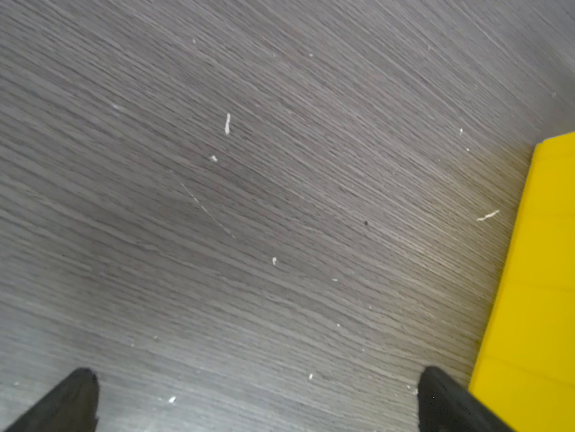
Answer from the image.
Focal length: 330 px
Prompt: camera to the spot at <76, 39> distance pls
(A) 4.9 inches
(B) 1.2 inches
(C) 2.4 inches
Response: A

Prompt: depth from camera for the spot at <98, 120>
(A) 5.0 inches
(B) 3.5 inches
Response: A

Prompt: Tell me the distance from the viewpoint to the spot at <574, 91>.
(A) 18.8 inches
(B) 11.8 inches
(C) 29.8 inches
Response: B

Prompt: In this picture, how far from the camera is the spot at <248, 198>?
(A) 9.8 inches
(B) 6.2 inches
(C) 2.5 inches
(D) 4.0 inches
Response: B

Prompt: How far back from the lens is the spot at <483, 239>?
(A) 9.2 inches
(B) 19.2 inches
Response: A

